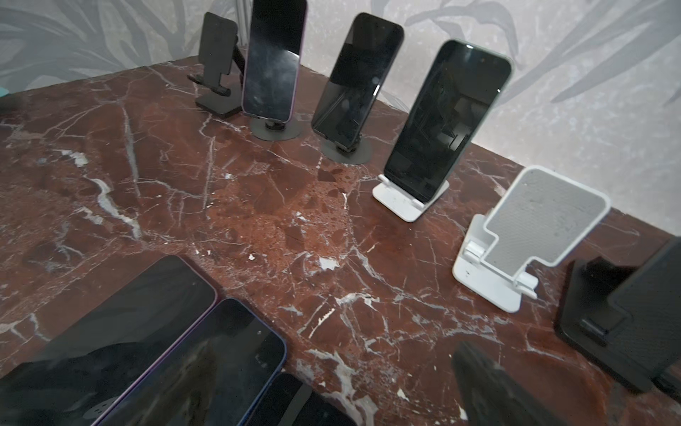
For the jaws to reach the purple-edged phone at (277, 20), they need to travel 7.4 cm left, 16.0 cm up and 31.8 cm forward.
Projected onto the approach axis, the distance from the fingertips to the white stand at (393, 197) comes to 22.8 cm.
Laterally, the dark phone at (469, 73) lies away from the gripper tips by 12.7 cm right.
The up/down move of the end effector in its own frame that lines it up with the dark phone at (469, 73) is 9.9 cm up.
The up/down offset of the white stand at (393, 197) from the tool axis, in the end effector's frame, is 3.3 cm down.
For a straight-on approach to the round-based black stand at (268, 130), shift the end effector 10.8 cm left and 2.8 cm up.
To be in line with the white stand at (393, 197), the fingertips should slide 7.7 cm right.
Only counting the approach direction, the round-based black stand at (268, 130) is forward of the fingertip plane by 34.0 cm.
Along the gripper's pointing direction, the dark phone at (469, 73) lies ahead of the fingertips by 19.7 cm.
